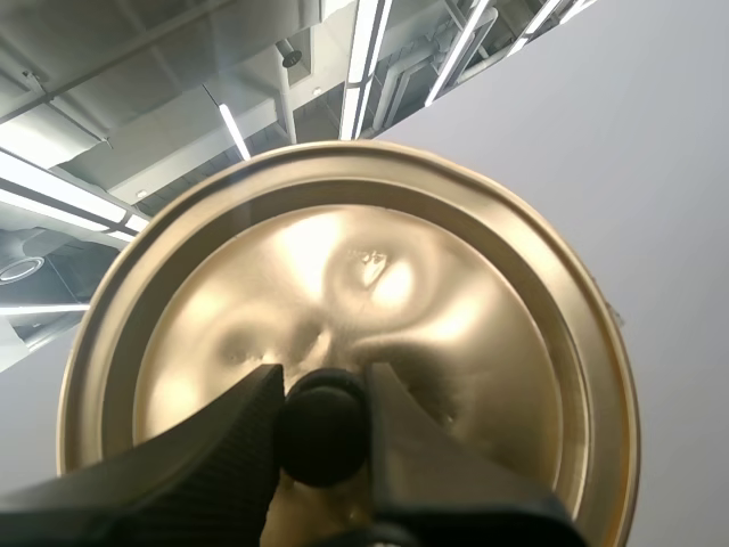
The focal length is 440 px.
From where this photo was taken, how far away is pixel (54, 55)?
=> Around 1.82 meters
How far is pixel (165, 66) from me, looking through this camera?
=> Around 2.15 meters
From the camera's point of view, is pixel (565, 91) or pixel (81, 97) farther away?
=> Pixel (81, 97)
